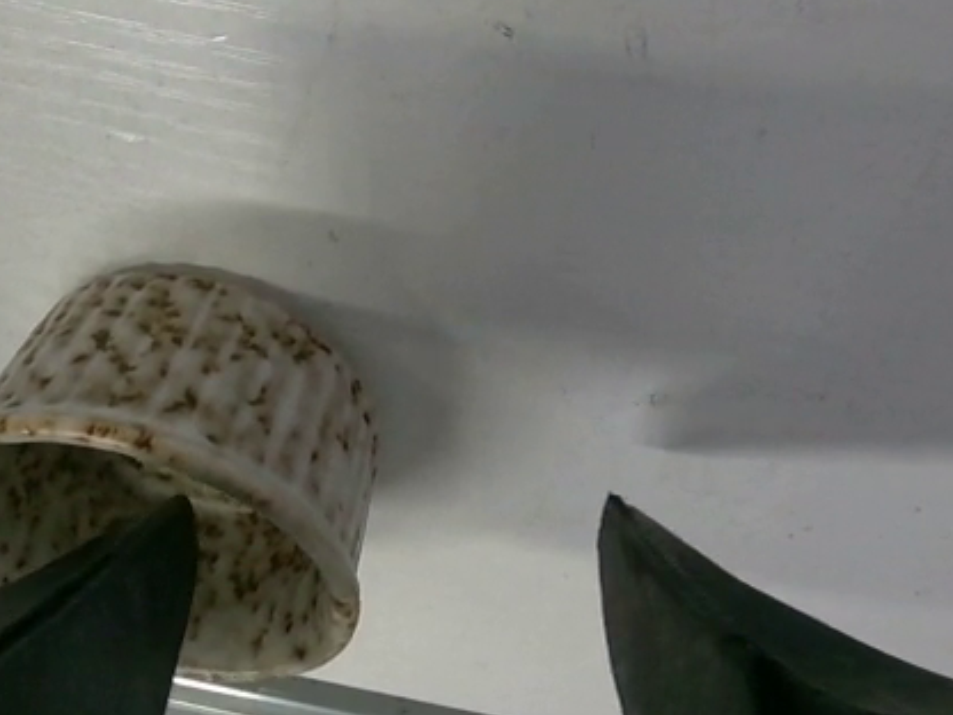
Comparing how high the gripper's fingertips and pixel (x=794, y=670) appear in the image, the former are higher.
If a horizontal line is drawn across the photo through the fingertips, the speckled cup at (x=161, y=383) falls above it.
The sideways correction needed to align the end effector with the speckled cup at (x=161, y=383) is 3.2 cm to the left.
